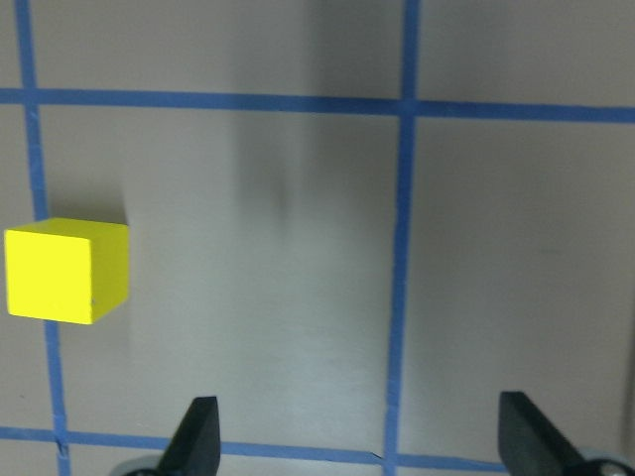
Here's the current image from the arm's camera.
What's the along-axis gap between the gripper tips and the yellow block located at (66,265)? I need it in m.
0.117 m

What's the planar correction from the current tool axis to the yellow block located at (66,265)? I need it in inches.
6.5 in to the left / 1.1 in up

